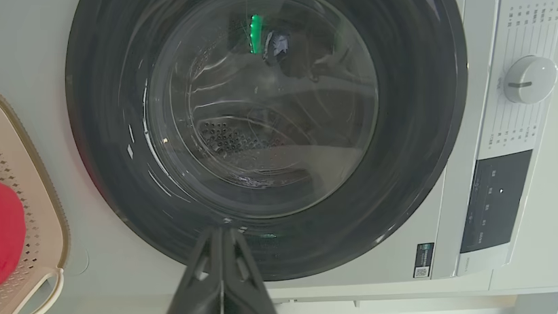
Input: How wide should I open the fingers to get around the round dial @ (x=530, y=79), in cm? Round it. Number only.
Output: 6
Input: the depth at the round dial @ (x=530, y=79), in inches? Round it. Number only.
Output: 16
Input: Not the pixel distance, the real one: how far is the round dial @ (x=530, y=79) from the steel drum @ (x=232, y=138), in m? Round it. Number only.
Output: 0.38
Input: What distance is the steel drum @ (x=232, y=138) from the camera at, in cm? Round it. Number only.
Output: 48
